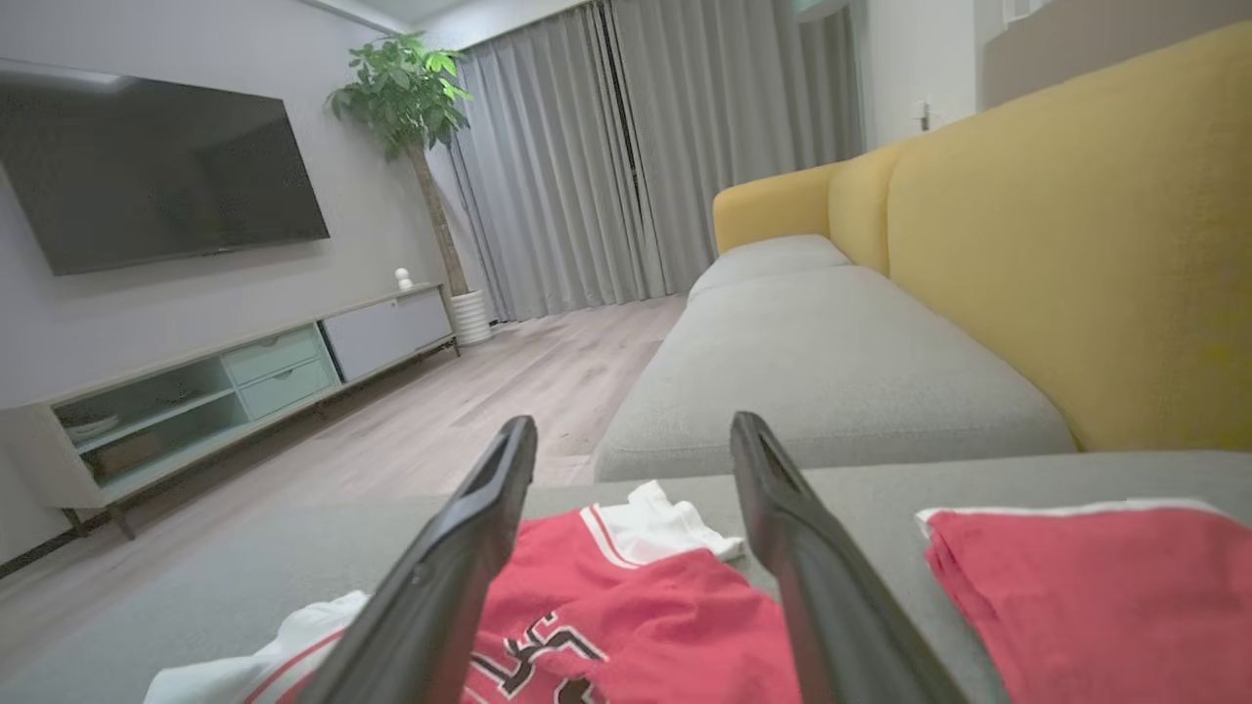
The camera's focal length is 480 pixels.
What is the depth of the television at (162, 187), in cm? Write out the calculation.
Real size ≈ 72.7 cm
Edge pixels: (147, 79), (172, 258)
Size in the image = √((172 − 147)² + (258 − 79)²) = 181 px
Depth = focal length × real size ÷ size in the image = 480 × 72.7 ÷ 181 = 192.8 cm
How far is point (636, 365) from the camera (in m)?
2.125
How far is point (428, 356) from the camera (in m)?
3.330
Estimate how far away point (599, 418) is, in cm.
163.4
